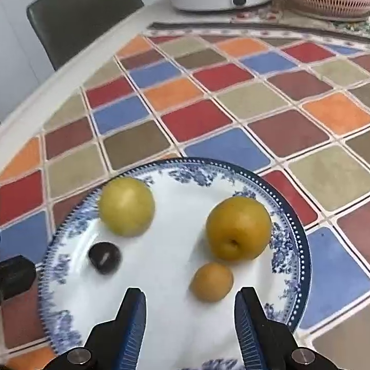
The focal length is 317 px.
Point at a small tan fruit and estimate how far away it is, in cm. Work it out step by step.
Location: (211, 280)
Opposite edges: (203, 301), (221, 264)
Apparent size = sqrt((221 - 203)^2 + (301 - 264)^2) = 41 px
True size ≈ 2.9 cm
Distance from the camera = focal length * true size / apparent size = 317 * 2.9 / 41 = 22.4 cm
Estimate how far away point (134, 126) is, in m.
0.37
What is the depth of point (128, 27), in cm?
62.9
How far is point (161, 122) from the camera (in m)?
0.37
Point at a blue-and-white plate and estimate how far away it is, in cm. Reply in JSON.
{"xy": [288, 249], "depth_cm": 22.7}
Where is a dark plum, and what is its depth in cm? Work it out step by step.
Location: (105, 256)
Opposite edges: (95, 243), (116, 271)
Apparent size = sqrt((116 - 95)^2 + (271 - 243)^2) = 35 px
True size ≈ 2.7 cm
Distance from the camera = focal length * true size / apparent size = 317 * 2.7 / 35 = 24.5 cm
